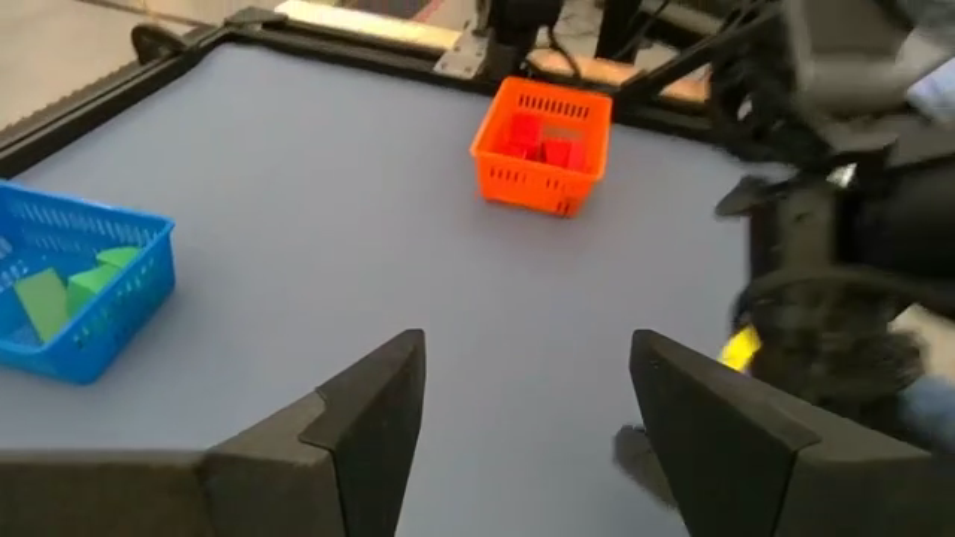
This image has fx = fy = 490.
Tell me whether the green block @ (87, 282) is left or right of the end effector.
Left.
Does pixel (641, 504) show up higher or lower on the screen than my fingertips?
Lower.
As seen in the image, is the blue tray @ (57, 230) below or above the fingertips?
Above.
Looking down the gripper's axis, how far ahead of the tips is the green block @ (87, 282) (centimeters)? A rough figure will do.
18cm.
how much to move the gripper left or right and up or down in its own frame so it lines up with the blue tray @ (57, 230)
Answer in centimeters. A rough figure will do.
Left 32cm and down 3cm.
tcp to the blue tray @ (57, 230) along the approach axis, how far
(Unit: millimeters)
238mm.
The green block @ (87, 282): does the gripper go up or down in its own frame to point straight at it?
Down.
